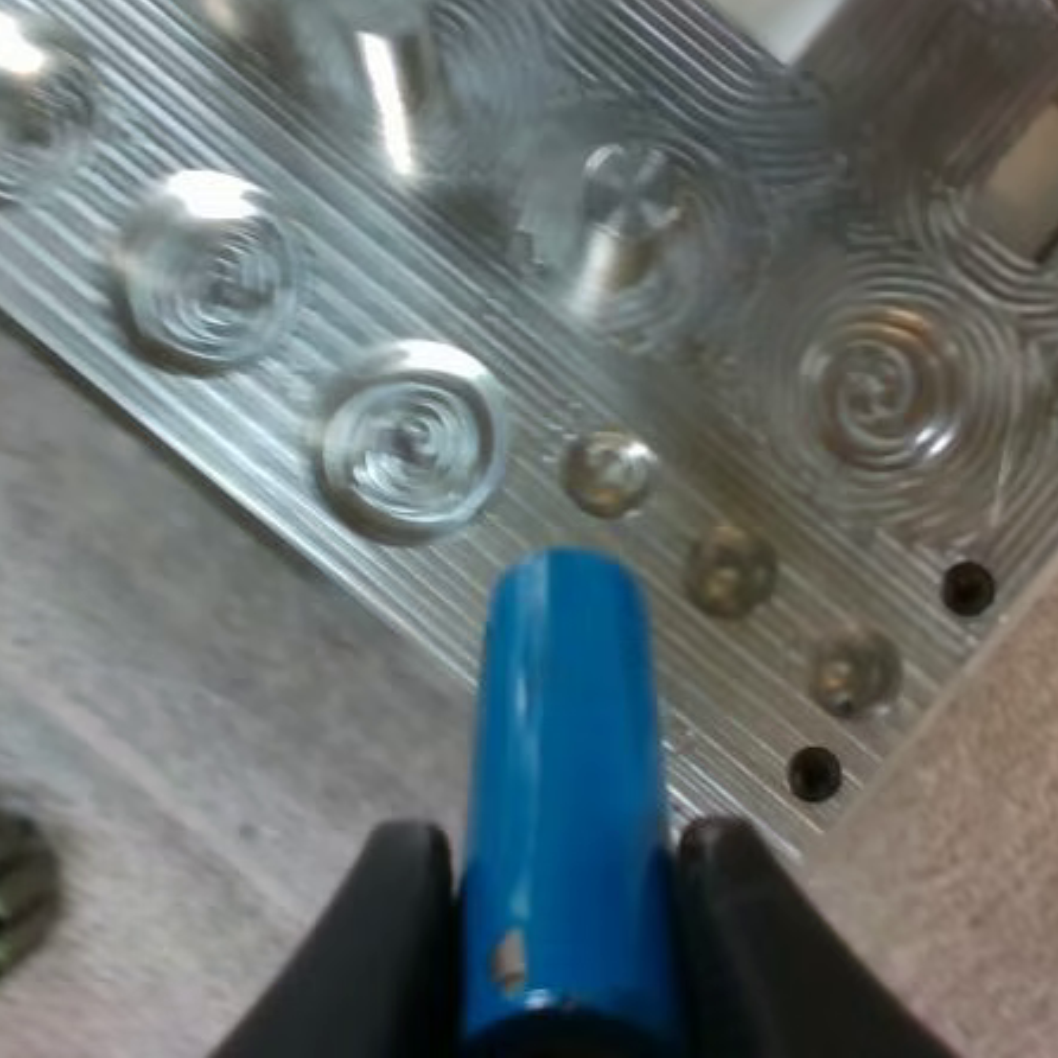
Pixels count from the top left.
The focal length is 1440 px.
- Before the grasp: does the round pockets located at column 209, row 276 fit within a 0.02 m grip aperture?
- nope
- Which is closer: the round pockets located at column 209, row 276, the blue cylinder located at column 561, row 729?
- the blue cylinder
